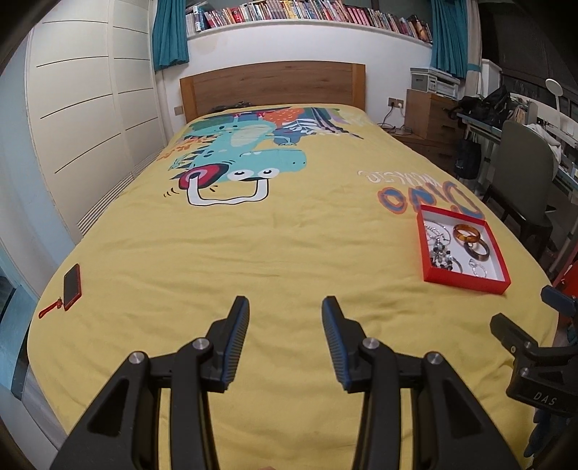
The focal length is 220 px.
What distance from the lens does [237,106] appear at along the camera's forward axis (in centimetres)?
151.7

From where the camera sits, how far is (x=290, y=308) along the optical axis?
1.049ft

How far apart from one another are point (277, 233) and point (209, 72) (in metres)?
1.772

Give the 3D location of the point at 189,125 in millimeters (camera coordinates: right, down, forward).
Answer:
(-698, -855, 1338)

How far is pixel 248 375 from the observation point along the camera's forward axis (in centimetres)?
24.9

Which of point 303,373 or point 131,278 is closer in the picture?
point 303,373

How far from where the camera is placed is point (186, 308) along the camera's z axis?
32.9 cm

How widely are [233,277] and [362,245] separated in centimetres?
24.3

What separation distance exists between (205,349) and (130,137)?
67.80 inches

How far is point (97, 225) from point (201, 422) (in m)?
0.869

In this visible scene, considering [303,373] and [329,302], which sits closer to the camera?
[329,302]

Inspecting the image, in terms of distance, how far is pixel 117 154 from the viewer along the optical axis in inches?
41.09

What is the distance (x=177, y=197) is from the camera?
0.612 meters

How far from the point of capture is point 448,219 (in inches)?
17.06

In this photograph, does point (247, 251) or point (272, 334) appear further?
point (247, 251)

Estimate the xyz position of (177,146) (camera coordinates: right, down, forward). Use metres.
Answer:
(-0.655, -0.591, 1.136)

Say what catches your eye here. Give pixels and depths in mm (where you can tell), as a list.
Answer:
- wooden headboard (272, 86): 1477 mm
- red phone (72, 282)

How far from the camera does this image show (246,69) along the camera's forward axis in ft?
4.479
